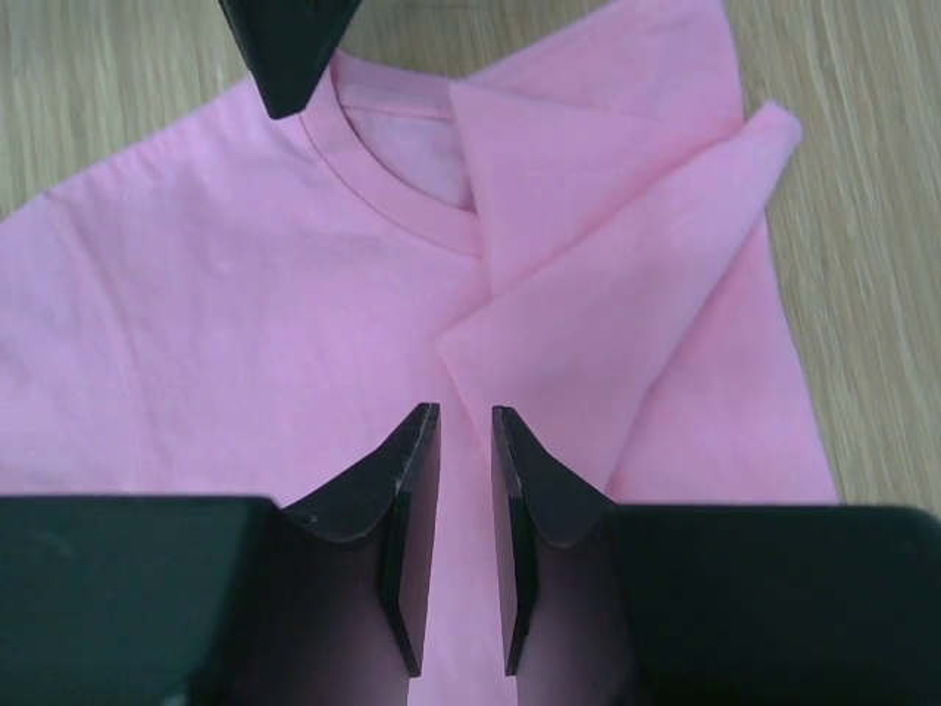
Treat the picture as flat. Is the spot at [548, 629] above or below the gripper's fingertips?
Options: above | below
below
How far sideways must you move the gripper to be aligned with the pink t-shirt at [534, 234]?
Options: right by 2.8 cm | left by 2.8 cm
right by 2.8 cm
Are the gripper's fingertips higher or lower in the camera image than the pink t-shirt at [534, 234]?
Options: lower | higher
lower
